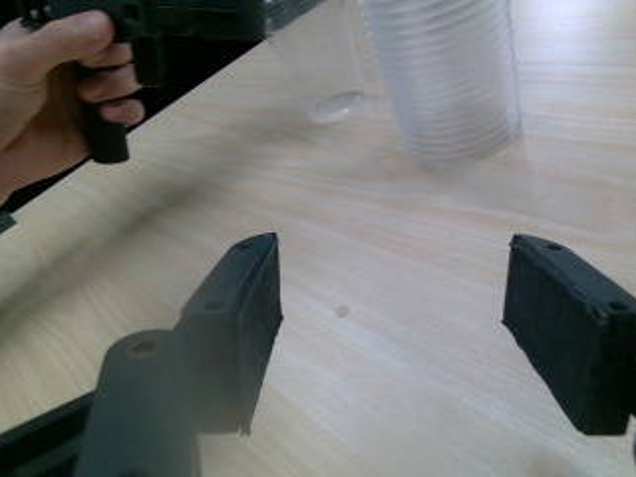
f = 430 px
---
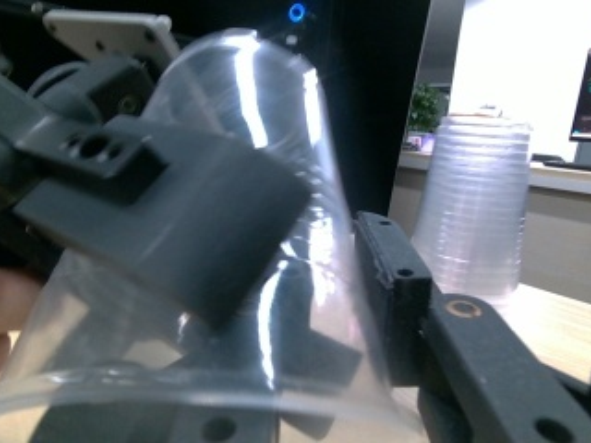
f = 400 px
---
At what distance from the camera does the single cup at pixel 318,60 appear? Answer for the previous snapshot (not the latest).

approx. 303 mm

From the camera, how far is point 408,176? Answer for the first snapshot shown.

approx. 243 mm

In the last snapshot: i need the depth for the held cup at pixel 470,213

approx. 209 mm

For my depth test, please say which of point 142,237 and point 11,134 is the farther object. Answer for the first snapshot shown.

point 142,237

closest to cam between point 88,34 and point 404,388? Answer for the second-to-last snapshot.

point 404,388

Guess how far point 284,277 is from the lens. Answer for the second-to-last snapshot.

approx. 223 mm

